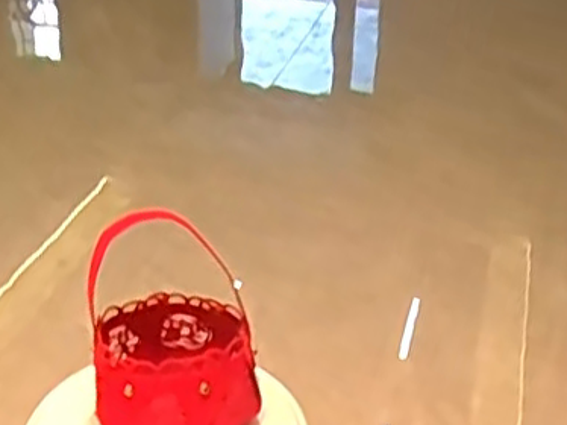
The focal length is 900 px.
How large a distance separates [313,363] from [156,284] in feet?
0.93

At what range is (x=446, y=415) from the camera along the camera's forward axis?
115.1 cm

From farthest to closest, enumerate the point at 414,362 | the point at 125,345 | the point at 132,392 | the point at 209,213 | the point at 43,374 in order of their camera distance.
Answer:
the point at 209,213 > the point at 414,362 > the point at 43,374 > the point at 125,345 > the point at 132,392

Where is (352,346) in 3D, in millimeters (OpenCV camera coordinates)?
(95, 186, 1243)

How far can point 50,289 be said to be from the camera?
132.5 cm

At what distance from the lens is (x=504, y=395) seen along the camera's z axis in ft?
3.83

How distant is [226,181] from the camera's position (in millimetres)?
1609

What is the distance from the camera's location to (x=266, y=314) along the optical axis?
1.23 m

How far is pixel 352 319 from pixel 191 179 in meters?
0.46

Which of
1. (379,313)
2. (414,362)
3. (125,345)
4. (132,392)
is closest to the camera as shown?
(132,392)

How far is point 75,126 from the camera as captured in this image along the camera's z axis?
1.67m

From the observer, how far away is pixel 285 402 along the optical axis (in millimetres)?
720

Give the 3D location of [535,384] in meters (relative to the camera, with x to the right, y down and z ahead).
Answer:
(0.334, 0.228, 1.192)

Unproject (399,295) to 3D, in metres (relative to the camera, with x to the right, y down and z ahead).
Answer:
(0.178, 0.127, 1.378)

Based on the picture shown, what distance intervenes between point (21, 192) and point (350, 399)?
66.2 centimetres

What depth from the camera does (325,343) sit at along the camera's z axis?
1.23 m

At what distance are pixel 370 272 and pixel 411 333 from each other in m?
0.15

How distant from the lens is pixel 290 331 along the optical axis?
122.3 cm

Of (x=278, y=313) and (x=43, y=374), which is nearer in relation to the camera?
(x=43, y=374)

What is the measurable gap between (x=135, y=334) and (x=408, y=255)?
2.535 ft

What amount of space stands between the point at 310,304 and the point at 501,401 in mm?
289

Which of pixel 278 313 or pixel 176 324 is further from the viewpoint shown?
pixel 278 313

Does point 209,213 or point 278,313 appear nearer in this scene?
point 278,313
